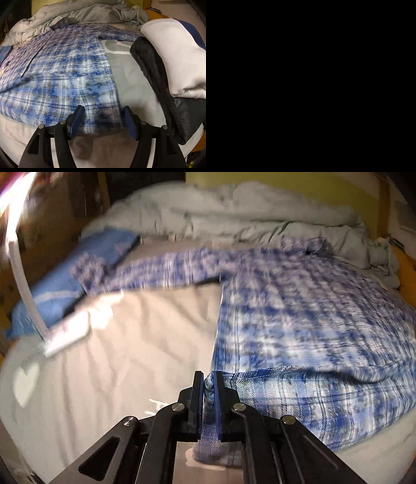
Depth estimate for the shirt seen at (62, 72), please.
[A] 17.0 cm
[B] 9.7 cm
A
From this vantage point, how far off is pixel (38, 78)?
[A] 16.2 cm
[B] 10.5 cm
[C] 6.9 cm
A
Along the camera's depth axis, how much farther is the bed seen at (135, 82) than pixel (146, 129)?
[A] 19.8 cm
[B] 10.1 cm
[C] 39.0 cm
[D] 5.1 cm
B
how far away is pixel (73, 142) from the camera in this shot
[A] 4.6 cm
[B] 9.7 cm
B
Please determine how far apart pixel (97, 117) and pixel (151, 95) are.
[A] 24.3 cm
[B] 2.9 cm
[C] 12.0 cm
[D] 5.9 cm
C
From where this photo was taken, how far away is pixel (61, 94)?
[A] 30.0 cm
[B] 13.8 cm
B
